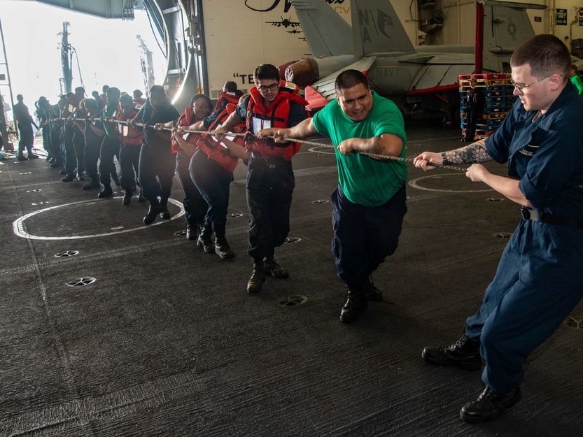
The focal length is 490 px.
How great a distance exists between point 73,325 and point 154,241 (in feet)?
8.00

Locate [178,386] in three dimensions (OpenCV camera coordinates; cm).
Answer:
(-69, 102, 300)

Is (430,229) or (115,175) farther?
(115,175)

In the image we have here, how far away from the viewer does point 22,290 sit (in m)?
4.75

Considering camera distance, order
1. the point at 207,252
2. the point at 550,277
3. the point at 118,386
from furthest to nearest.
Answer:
the point at 207,252, the point at 118,386, the point at 550,277

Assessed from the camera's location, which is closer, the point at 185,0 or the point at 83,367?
the point at 83,367

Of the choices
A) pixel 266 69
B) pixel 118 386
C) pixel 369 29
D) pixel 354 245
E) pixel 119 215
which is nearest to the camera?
pixel 118 386

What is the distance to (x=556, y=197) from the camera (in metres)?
2.16

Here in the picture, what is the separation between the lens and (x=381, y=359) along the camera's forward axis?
3209mm

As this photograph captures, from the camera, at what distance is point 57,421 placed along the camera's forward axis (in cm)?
269

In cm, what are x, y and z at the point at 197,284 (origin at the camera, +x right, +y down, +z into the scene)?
(-91, 64, 472)

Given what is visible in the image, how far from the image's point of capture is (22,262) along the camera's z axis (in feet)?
18.5

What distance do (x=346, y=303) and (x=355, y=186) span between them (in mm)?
937

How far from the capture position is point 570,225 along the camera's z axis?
2.23m

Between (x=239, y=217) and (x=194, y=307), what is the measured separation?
10.6ft

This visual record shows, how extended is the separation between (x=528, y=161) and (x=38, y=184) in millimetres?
11642

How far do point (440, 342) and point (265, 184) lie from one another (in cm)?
206

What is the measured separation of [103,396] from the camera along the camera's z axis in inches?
115

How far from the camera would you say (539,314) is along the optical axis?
2.30 meters

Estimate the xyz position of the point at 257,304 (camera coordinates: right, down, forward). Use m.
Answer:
(-0.29, 0.73, 4.20)

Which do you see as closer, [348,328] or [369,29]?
[348,328]

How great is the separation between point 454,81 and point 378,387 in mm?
18400

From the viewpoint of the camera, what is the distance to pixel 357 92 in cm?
325
